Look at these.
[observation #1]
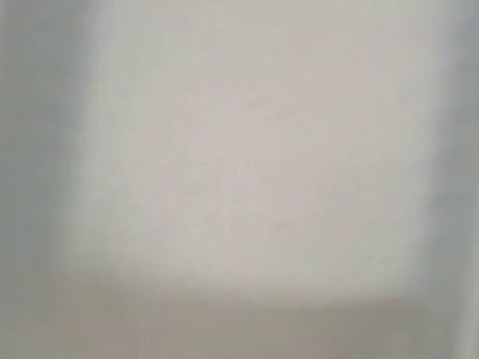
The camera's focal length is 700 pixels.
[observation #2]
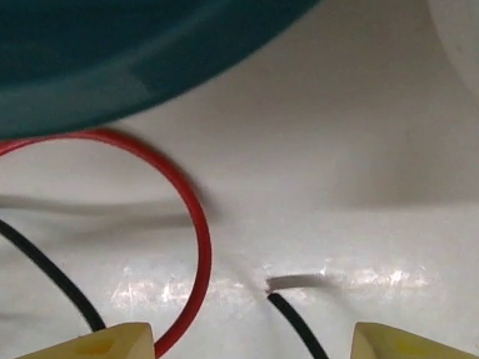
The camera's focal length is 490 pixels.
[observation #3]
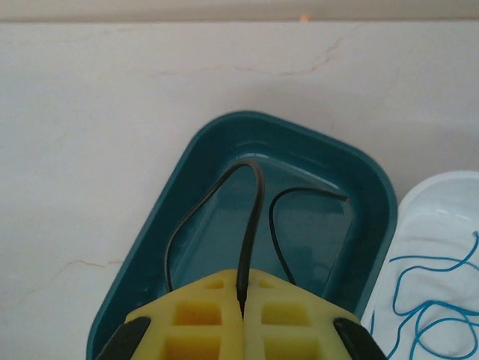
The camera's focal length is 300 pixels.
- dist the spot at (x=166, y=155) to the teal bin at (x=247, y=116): 11.7 centimetres
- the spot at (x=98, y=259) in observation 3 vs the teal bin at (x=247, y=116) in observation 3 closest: The teal bin at (x=247, y=116) in observation 3
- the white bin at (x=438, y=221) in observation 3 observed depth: 24.6 centimetres
